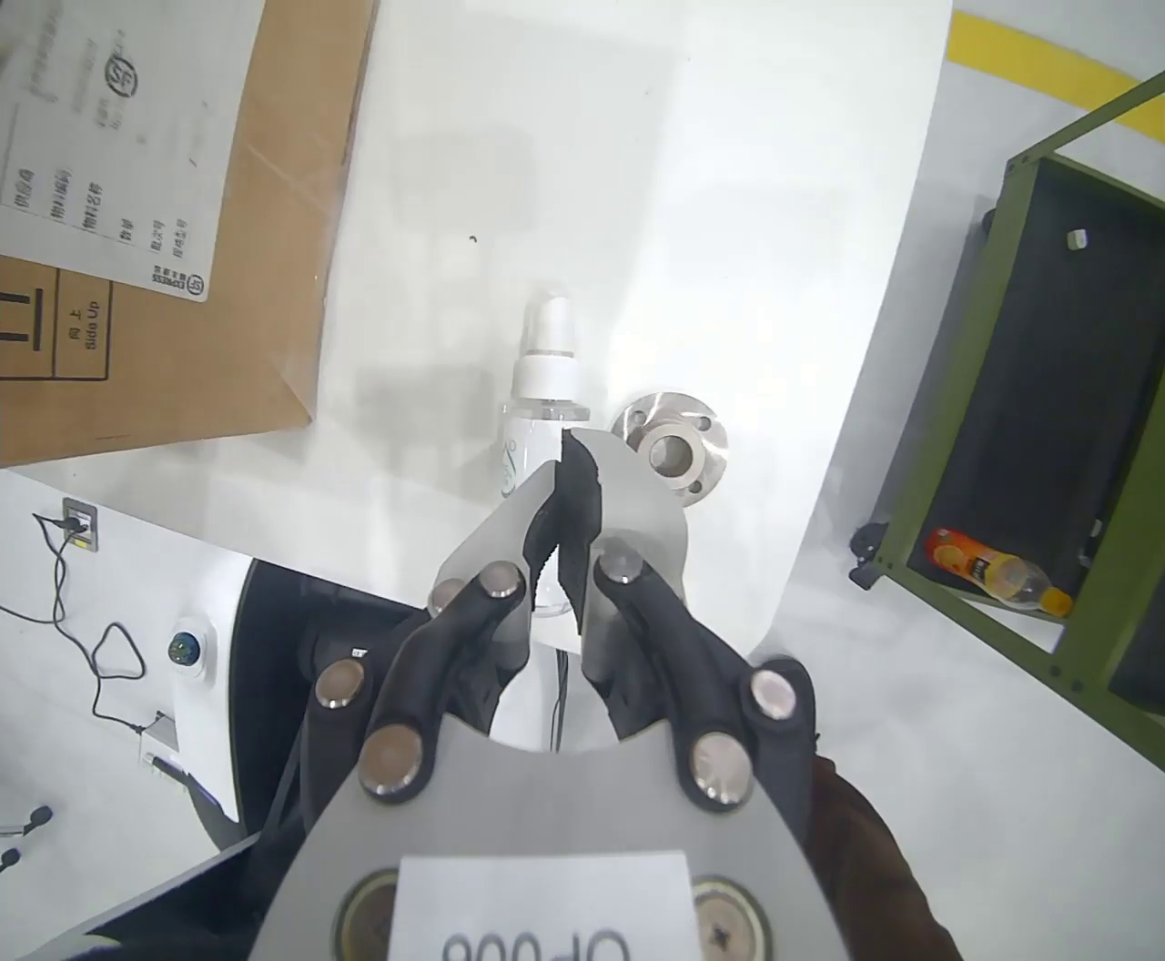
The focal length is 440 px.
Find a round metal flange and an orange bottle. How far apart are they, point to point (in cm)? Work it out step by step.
Round metal flange: pixel (681, 439), depth ≈ 19.0 cm
Orange bottle: pixel (1008, 579), depth ≈ 55.0 cm
Gap in the image plane ≈ 58.0 cm
Depth gap = 55.0 - 19.0 = 36.0 cm
Distance = √(gap in the image plane² + depth gap²) = √(58.0² + 36.0²) = 68.3 cm
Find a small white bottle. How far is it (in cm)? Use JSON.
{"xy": [543, 405], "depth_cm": 18.4}
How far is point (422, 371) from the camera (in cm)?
22.3
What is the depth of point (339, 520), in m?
0.24
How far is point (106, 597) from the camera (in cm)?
102.3
